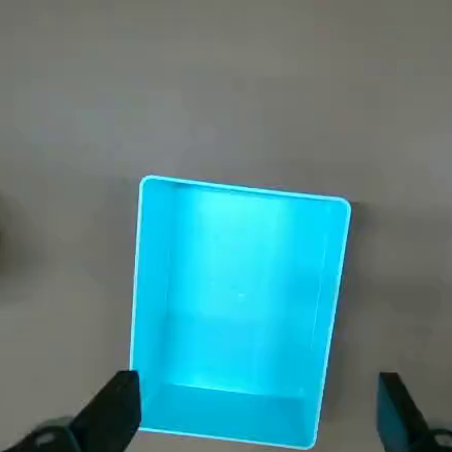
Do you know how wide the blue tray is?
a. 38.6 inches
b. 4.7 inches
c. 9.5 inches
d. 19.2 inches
c
